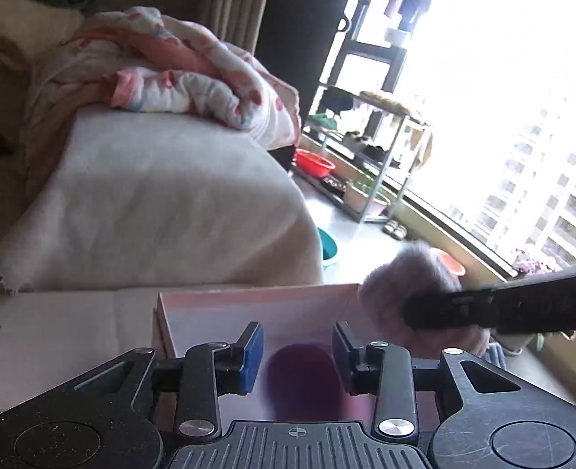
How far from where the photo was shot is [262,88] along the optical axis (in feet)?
1.430

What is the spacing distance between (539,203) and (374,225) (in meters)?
1.135

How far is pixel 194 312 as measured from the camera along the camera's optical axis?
0.246 meters

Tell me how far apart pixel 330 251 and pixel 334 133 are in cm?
128.9

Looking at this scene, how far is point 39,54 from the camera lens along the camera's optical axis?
0.502 m

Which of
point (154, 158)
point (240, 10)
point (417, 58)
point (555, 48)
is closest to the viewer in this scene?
point (154, 158)

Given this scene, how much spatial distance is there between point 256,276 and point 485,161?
2184 mm

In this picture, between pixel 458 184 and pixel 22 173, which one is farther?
pixel 458 184

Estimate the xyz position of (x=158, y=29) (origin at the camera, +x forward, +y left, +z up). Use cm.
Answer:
(39.1, 18.4, 29.1)

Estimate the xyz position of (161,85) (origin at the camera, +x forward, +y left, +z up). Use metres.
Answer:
(0.379, 0.160, 0.189)

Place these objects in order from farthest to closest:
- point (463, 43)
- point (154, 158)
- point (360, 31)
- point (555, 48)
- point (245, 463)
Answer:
point (360, 31)
point (463, 43)
point (555, 48)
point (154, 158)
point (245, 463)

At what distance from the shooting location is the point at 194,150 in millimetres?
318

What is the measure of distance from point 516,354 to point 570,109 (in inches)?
59.44

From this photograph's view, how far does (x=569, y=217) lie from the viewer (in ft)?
5.055

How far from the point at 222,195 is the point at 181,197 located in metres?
0.038

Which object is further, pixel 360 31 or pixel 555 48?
pixel 360 31

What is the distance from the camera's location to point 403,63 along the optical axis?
7.423 feet

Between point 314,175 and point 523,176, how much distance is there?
1527 millimetres

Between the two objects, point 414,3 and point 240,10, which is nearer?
point 240,10

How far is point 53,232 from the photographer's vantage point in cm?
22.9

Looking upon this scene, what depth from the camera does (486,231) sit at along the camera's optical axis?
2.005 metres

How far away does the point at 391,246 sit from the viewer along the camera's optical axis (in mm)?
2000

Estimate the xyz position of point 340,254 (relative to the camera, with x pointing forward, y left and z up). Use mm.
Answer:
(1720, -267, -100)
